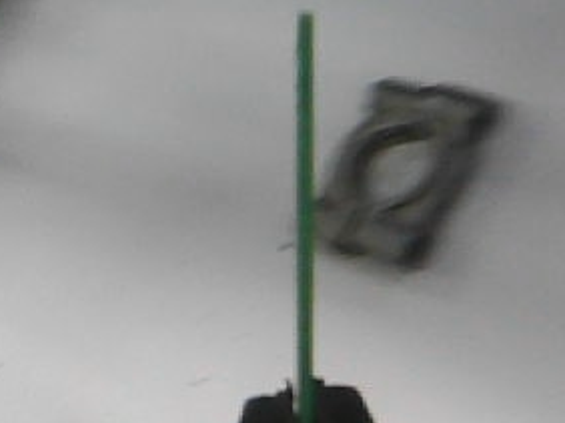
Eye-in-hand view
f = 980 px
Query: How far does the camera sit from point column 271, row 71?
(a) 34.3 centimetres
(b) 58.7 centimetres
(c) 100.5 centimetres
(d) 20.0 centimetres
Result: a
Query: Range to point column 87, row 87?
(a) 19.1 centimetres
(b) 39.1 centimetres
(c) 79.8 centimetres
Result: b
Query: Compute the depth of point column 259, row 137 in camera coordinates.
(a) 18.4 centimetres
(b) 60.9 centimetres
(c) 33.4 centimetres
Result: c
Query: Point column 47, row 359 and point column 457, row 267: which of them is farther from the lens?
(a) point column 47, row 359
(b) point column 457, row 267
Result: a
